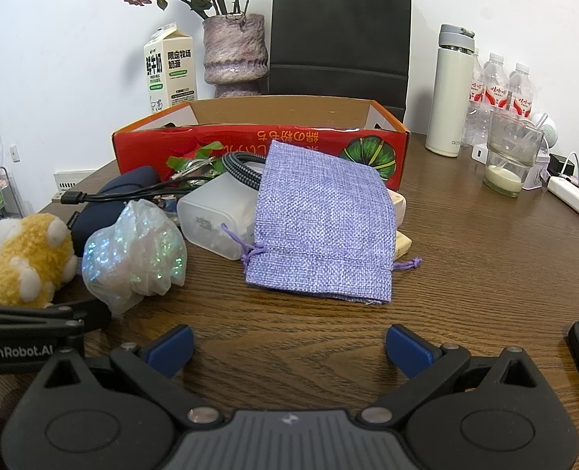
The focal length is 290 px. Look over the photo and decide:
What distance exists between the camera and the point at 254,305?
0.184m

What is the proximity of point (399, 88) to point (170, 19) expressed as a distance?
0.565 m

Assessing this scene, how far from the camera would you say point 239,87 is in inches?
20.91

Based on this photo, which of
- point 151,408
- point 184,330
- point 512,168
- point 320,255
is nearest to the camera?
point 151,408

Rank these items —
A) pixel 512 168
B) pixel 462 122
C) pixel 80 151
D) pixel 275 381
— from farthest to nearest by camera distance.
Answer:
pixel 80 151, pixel 462 122, pixel 512 168, pixel 275 381

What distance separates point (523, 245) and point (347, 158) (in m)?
0.219

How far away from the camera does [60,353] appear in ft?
0.214

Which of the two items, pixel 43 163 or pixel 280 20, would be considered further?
pixel 43 163

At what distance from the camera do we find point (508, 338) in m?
0.163

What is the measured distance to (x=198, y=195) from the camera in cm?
21.9

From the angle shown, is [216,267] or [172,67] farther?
[172,67]

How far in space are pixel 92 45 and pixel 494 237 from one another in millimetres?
1050

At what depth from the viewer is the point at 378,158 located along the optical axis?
0.924ft

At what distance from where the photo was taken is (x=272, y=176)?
0.205 metres

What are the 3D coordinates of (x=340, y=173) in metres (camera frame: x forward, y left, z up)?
(0.230, -0.040, 0.049)

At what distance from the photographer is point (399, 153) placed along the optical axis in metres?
0.277

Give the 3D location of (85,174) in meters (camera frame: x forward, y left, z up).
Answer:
(0.897, 0.749, 0.240)

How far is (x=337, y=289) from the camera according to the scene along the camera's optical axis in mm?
176

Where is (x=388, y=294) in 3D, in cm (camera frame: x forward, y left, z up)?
(17.7, -6.2, -3.7)

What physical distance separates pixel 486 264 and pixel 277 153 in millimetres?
210

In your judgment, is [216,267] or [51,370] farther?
[216,267]

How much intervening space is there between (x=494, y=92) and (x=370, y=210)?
511mm

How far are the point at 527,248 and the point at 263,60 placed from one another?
546 mm
